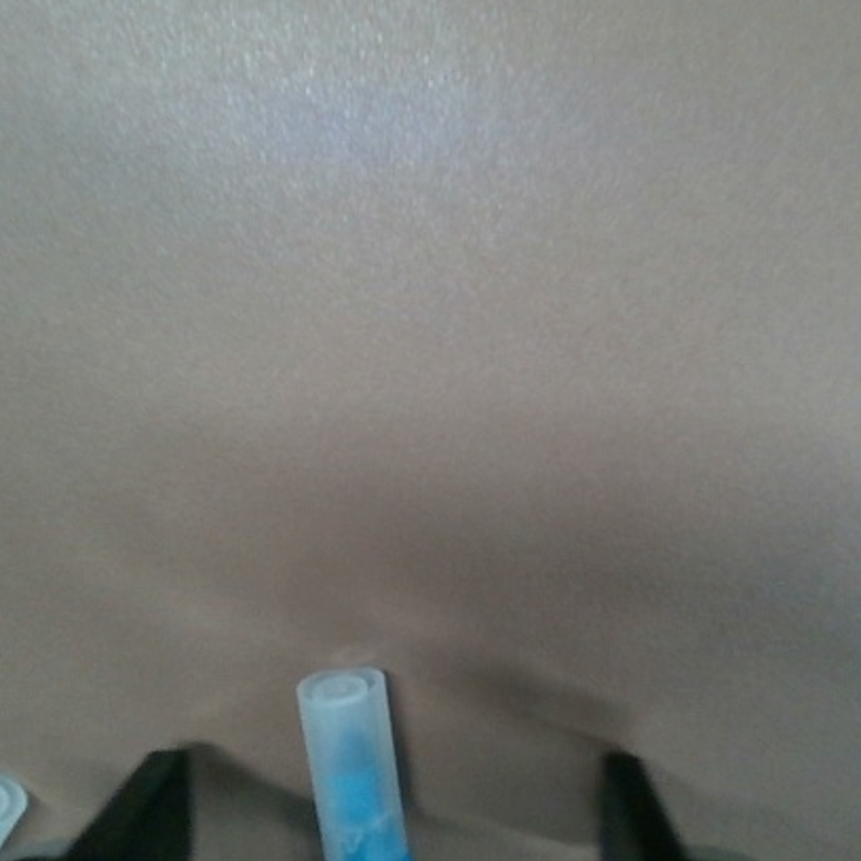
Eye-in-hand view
(1) How much distance separates the camera from the blue marker at (347,712) in centimeters?
Solution: 14.5 cm
(2) In the wrist view, how should the gripper be shifted to sit in line with the blue marker at (347,712) in centimeters?
Solution: 0.9 cm to the left, 2.2 cm up
